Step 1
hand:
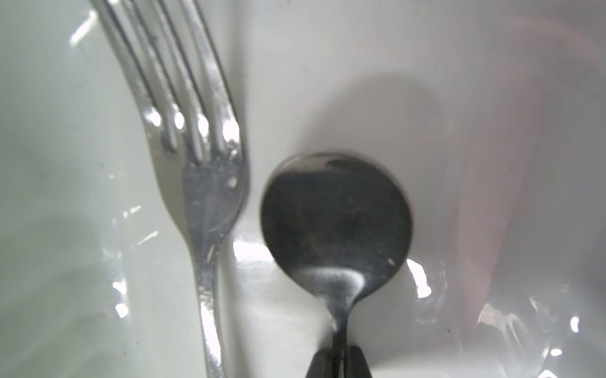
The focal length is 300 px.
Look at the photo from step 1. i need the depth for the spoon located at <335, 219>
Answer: Its depth is about 7.2 cm.
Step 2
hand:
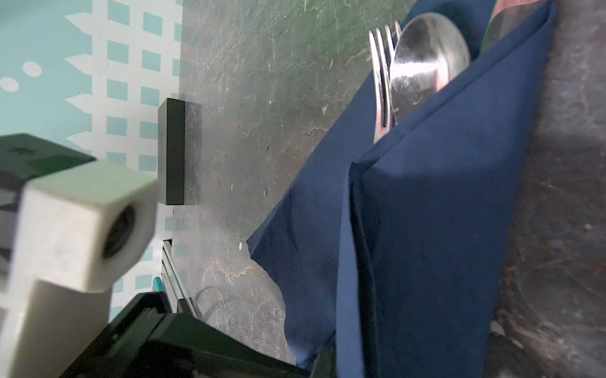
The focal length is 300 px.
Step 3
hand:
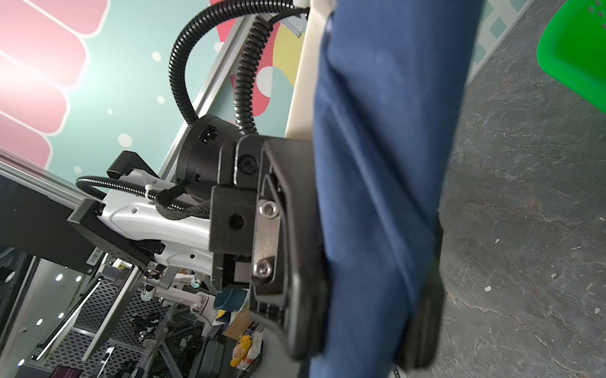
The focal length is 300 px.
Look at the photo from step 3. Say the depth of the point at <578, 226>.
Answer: The camera is 27.1 cm from the point at <578, 226>.
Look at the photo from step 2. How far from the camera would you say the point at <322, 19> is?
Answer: 18.4 cm.
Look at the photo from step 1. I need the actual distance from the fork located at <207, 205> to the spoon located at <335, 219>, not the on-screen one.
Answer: That's roughly 3.3 cm.
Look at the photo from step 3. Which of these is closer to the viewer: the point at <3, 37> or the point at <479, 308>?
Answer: the point at <479, 308>
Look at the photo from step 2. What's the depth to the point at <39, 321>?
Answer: Maybe 9.8 cm.
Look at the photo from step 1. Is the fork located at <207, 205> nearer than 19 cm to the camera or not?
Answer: yes
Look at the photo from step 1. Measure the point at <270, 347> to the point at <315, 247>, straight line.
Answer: That's roughly 4.1 cm.
